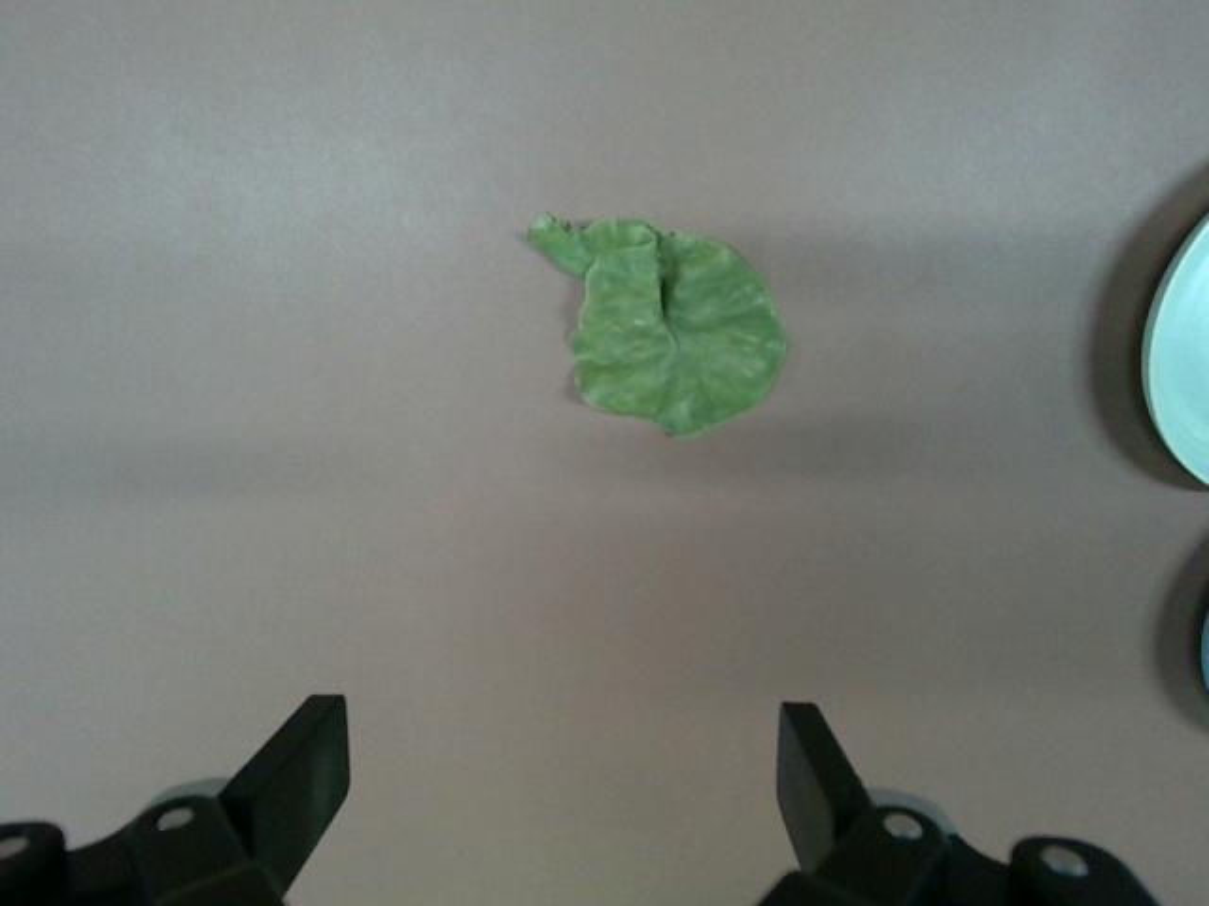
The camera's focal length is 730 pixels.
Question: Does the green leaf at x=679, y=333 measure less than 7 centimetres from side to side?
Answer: no

